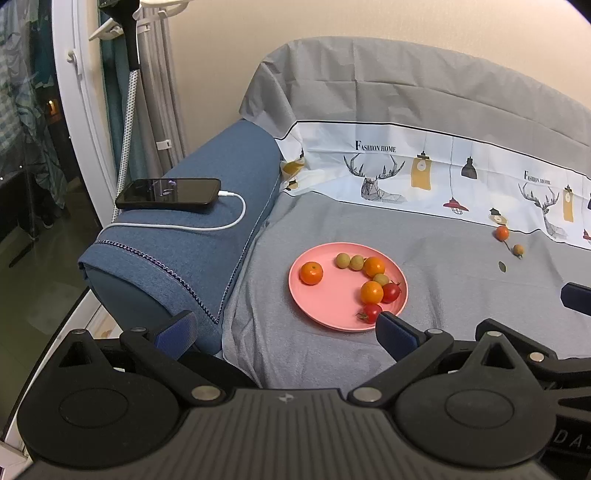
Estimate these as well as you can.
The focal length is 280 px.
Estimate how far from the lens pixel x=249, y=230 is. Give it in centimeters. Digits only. 50.8
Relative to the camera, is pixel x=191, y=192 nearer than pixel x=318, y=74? yes
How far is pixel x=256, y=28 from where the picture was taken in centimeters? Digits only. 74.5
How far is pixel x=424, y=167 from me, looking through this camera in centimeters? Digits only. 73.1
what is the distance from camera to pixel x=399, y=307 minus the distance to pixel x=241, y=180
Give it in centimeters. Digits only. -10.0
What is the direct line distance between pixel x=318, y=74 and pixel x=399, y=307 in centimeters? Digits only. 66.3
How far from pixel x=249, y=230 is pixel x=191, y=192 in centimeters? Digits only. 15.0
